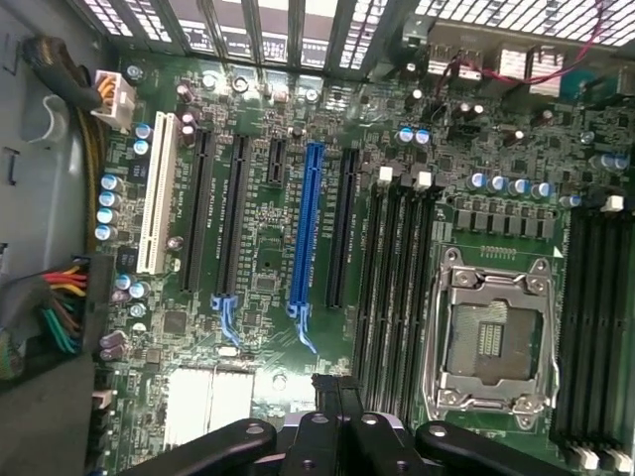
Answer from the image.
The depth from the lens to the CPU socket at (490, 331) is 9 inches.
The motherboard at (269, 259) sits 9 inches from the camera.
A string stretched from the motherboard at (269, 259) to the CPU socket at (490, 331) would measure 5 inches.
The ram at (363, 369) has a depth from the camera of 9 inches.
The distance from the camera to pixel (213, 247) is 9 inches.
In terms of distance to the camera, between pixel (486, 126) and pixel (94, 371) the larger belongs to pixel (486, 126).
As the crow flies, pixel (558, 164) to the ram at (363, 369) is 7 inches.
